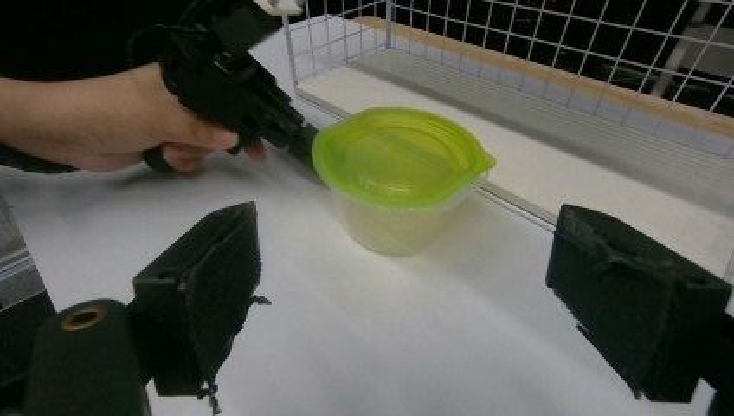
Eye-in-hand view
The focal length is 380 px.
How much distance separates the camera from the green lid?
Answer:
It's about 22.8cm away.
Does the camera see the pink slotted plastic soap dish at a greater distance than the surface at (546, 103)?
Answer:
I can't spot any pink slotted plastic soap dish.
How far from the camera would you say the surface at (305, 165) is?
Answer:
About 29.9cm from the camera.
